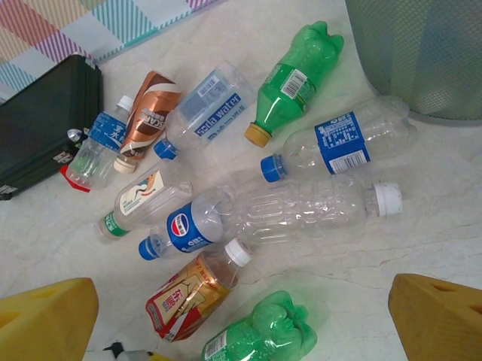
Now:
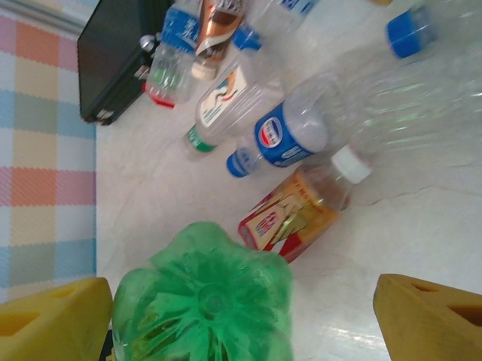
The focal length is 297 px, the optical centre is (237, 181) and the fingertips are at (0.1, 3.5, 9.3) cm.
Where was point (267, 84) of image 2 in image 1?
[179, 186]
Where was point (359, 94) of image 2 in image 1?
[243, 203]
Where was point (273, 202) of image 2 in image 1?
[178, 281]
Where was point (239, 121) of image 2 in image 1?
[154, 213]
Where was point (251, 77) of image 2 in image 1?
[167, 181]
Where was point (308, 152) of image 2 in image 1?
[208, 241]
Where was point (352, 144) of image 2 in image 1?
[238, 237]
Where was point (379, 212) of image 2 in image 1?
[259, 289]
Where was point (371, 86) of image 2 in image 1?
[251, 200]
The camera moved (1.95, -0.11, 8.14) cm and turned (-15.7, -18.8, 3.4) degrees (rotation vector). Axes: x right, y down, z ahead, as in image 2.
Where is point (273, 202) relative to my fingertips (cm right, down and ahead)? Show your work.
In image 1: (178, 281)
Lens distortion: small
Corrected for the turn = (178, 281) rotated by (15.7, 18.8, -3.4) degrees = (281, 195)
Parallax in x = 281 - 273 = 8 px, too small to triangulate
Estimated depth: about 26.3 cm
Right of the camera = (x - centre x) * depth / focal length = (273 - 237) * 26.3 / 297 = 3.2 cm
Down from the camera = (y - centre y) * depth / focal length = (202 - 181) * 26.3 / 297 = 1.9 cm
Offset = (right, down, depth) - fingertips = (3.2, 1.9, 26.3) - (0.1, 3.5, 9.3) = (3.1, -1.6, 17.0) cm
Between the fingers? no
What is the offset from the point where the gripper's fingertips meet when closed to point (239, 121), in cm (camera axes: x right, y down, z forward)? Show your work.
In image 1: (154, 213)
Lens distortion: small
Corrected for the turn = (154, 213) rotated by (15.7, 18.8, -3.4) degrees = (253, 133)
Parallax in x = 253 - 239 = 14 px
Pixels from centre = 253 - 237 = 16 px
Depth = (focal length * move right - pixels from centre * move ahead) / parallax = (297 * 1.95 - 16 * 8.14) / 14 = (579.15 - 130.24) / 14 = 448.91 / 14 = 32.1 cm
Right of the camera = (x - centre x) * depth / focal length = (239 - 237) * 32.1 / 297 = 0.2 cm
Down from the camera = (y - centre y) * depth / focal length = (121 - 181) * 32.1 / 297 = -6.5 cm
Offset = (right, down, depth) - fingertips = (0.2, -6.5, 32.1) - (0.1, 3.5, 9.3) = (0.1, -10.0, 22.8) cm
Between the fingers? no
